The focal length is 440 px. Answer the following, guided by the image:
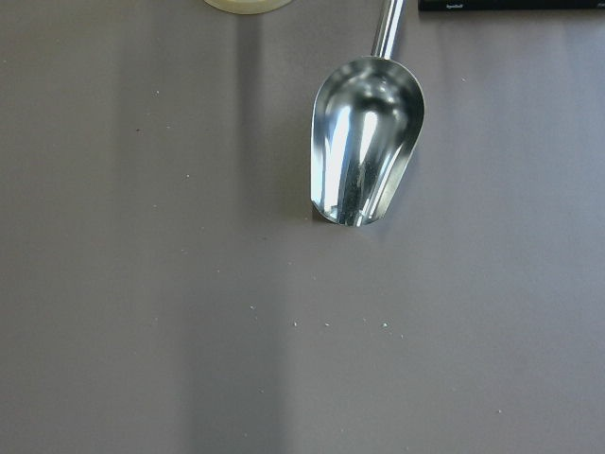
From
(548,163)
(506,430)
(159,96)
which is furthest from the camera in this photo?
(159,96)

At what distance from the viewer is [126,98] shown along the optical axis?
17.16 inches

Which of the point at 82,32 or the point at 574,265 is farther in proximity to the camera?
the point at 82,32

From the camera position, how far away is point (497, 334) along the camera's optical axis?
15.19 inches

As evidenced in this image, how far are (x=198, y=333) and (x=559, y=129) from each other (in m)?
0.385

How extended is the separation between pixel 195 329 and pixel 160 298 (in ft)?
0.144

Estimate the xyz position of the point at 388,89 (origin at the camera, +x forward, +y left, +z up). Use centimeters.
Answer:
(38.7, -7.6, 12.1)

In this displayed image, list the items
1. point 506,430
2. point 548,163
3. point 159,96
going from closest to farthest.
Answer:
point 506,430, point 548,163, point 159,96

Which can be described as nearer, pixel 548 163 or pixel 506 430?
pixel 506 430

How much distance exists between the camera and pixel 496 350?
0.384 metres

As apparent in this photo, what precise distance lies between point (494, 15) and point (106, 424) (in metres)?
0.531

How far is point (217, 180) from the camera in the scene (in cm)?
41.9

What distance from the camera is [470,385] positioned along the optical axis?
38.1 cm

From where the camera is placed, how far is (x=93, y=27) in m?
0.449

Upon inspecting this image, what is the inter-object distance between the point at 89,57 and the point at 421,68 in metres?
0.334

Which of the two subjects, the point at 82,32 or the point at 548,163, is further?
the point at 82,32

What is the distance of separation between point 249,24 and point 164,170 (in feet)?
0.562

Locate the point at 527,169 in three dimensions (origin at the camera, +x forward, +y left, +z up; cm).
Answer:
(40.5, -20.8, 5.2)

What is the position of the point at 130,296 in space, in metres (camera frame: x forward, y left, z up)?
(0.407, 0.161, -0.066)

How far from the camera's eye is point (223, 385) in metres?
0.391

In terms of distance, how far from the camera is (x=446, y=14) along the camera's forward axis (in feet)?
1.415

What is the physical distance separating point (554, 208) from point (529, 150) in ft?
0.190

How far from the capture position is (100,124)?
433 mm
